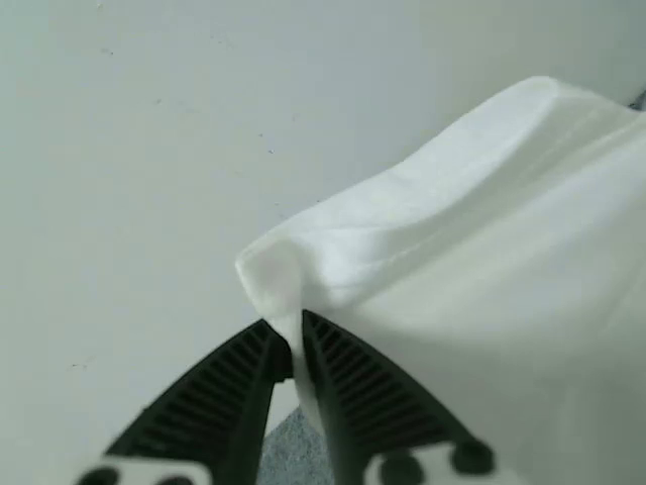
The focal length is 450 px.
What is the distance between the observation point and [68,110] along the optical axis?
0.27 meters

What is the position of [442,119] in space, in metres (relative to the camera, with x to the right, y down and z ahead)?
(0.084, -0.085, 0.315)

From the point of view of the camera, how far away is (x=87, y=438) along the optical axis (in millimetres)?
389

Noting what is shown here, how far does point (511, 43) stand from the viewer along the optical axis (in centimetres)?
30.3

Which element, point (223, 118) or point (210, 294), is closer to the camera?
point (223, 118)

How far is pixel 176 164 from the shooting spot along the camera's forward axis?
0.29 metres

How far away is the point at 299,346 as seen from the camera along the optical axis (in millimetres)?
129

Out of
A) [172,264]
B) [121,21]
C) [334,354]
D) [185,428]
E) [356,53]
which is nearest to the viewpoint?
[185,428]

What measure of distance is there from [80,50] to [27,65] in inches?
1.19

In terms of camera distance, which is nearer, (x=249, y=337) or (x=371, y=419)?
(x=371, y=419)

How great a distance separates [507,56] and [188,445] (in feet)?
1.03

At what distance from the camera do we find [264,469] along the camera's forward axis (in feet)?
1.36

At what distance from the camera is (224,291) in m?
0.35

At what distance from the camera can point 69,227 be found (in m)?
0.30

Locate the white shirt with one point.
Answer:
[454, 263]

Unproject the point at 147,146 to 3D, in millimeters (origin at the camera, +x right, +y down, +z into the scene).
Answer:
(-107, -60, 282)

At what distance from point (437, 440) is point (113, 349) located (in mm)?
330

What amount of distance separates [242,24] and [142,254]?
0.17 meters
